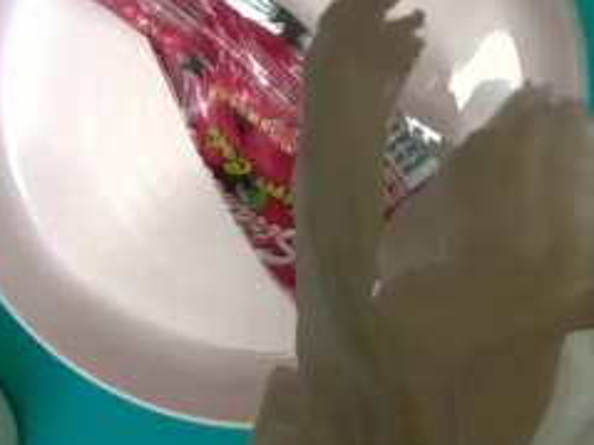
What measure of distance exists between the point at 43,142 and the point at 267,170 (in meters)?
0.072

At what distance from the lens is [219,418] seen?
24.2 centimetres

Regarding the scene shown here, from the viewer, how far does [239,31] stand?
23.9 cm

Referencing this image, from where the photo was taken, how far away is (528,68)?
0.231 meters

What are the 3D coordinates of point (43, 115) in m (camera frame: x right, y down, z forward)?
(-0.077, -0.033, 0.261)

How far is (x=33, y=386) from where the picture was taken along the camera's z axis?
27.5 centimetres

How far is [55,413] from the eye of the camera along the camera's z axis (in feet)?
0.902

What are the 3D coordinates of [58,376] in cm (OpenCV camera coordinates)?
(-7.5, 4.9, 27.3)

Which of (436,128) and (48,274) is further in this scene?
(48,274)

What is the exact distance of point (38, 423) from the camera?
0.276 meters

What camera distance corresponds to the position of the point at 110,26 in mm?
255

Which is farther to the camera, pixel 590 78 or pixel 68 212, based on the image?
pixel 68 212

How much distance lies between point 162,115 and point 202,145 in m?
0.018

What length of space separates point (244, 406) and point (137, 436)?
4.6 centimetres

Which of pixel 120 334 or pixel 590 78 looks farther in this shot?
pixel 120 334

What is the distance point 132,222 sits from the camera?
0.260m
